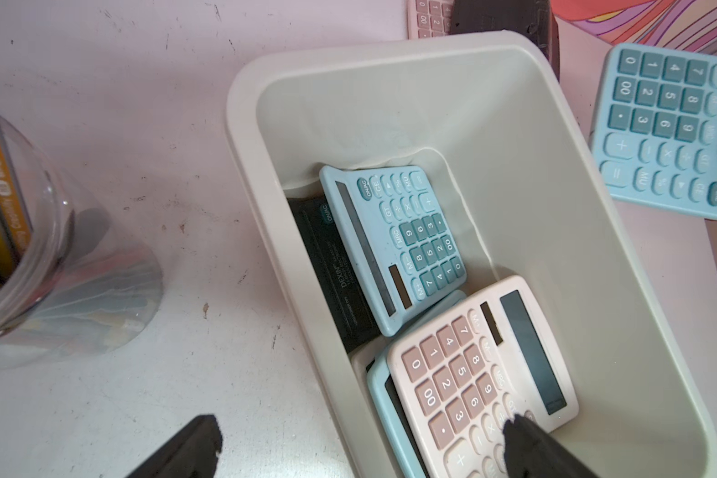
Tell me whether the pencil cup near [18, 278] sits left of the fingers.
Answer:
yep
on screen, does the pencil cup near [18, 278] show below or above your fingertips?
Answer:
above
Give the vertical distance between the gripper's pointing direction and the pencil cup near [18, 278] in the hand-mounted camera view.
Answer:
4.4cm up
